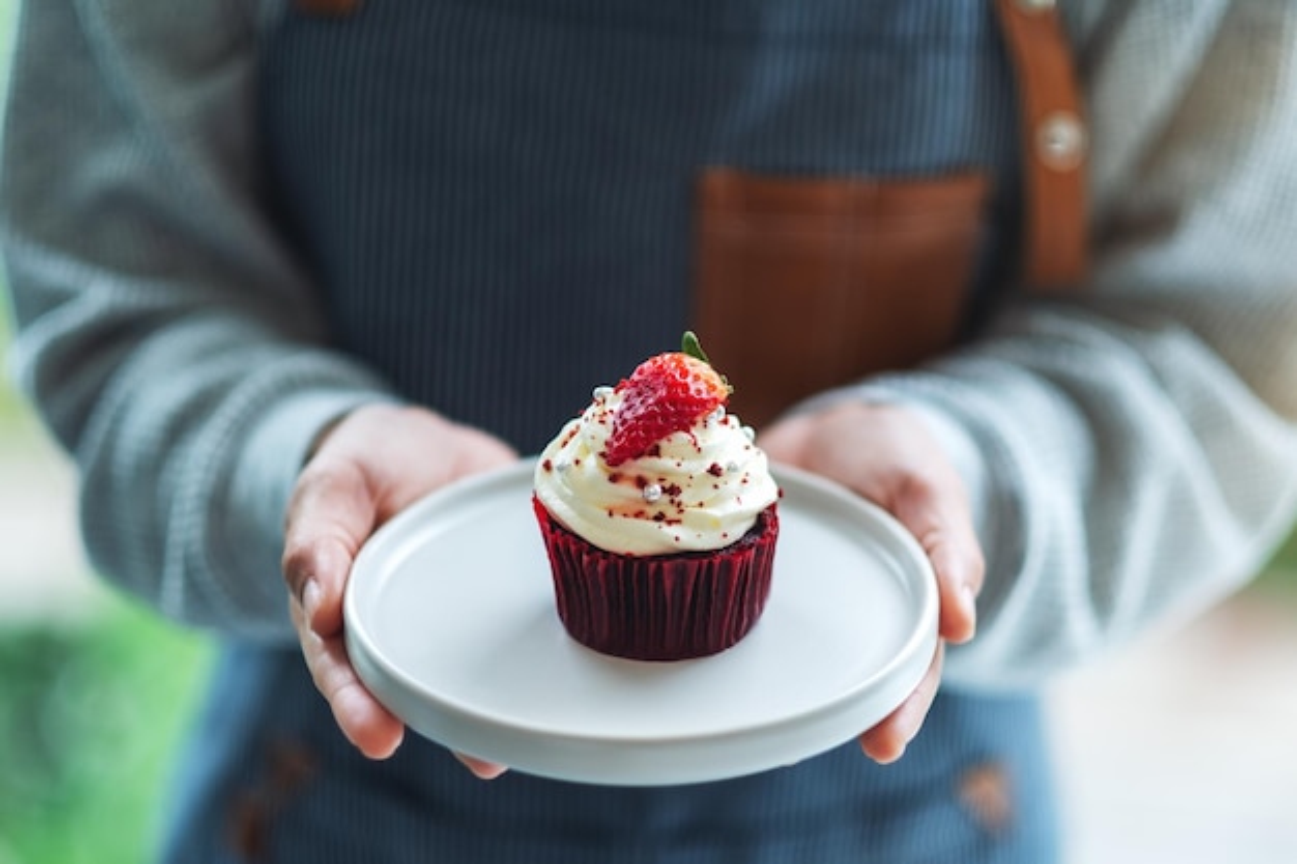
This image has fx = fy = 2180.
**Give me the width of the strawberry, please.**
roughly 23 mm

**open gripper how much for the cupcake seen at (657, 516)?**
roughly 70 mm

**Tell me the actual length of the white frosting swirl.**
around 70 mm

**Can you tell me whether the strawberry or the white ceramic plate is the bigger object?**
The white ceramic plate is the bigger object.

